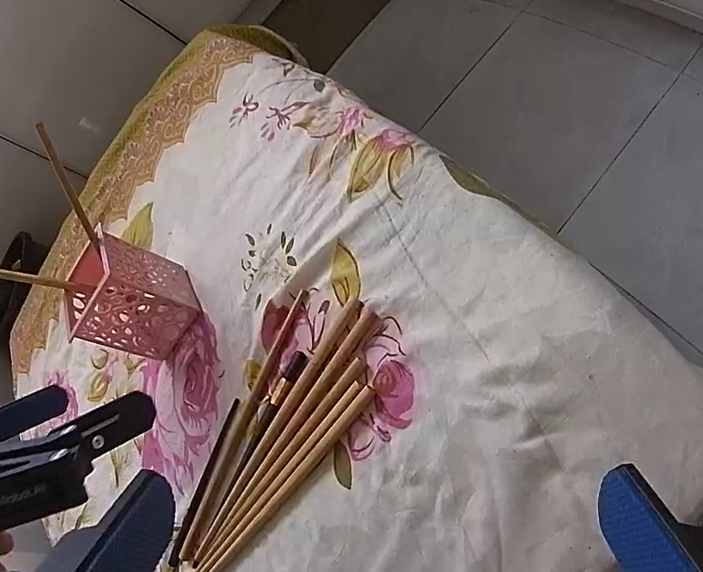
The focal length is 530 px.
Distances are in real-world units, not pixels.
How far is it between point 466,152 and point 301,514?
570mm

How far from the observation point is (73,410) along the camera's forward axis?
1.857ft

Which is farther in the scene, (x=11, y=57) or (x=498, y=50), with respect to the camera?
(x=11, y=57)

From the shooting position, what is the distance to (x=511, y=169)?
2.233 feet

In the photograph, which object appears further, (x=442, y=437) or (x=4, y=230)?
(x=4, y=230)

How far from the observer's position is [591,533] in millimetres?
211

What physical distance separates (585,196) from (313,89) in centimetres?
35.3

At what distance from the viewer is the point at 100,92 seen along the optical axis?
1.092m

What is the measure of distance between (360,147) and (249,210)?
0.123 m

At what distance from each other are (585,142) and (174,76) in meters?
0.556

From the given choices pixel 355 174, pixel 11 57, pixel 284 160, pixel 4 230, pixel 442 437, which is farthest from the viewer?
pixel 4 230

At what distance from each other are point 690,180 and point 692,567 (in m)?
0.596

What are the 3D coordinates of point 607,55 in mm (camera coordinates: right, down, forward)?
(353, -335, 638)

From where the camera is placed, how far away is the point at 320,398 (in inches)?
13.37

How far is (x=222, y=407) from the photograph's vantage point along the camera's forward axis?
403 millimetres

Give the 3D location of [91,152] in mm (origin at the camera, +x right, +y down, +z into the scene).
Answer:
(-637, -333, 1160)

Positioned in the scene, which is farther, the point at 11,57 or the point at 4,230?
the point at 4,230

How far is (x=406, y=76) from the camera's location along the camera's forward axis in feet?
2.839

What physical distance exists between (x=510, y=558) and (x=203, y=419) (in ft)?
0.893

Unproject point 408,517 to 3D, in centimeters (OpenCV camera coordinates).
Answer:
(3.1, 12.9, 27.5)

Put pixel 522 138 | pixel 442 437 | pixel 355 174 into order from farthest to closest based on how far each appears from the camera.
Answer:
pixel 522 138
pixel 355 174
pixel 442 437

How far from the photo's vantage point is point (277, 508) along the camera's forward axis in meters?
0.333

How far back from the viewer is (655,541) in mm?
78
